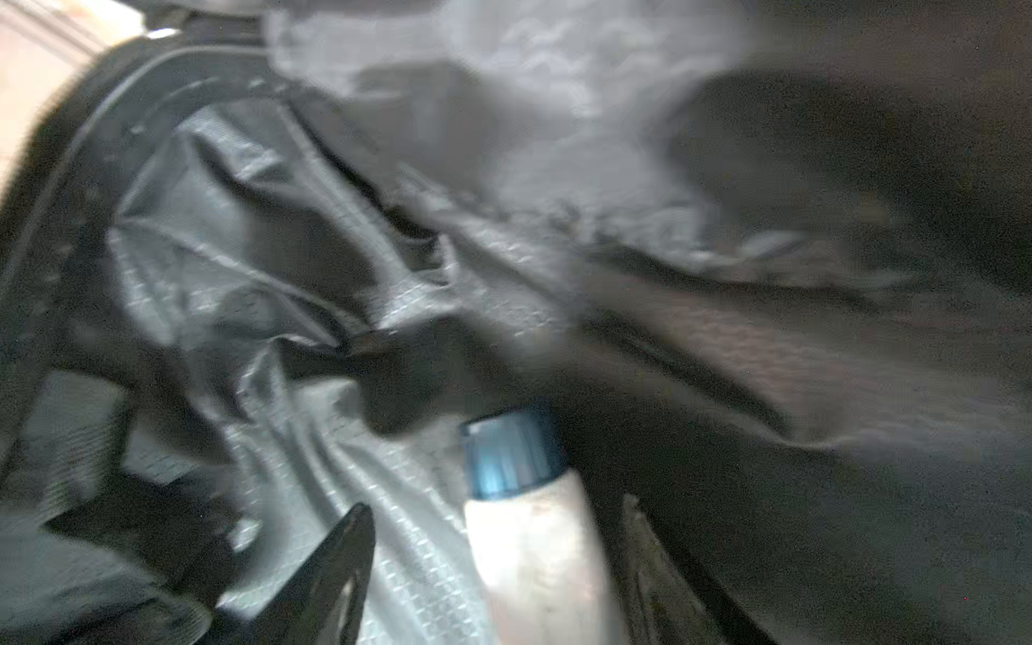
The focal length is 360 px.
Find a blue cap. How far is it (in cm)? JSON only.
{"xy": [510, 442], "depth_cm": 9.5}
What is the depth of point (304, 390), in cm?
14.5
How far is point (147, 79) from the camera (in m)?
0.103
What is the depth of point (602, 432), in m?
0.125
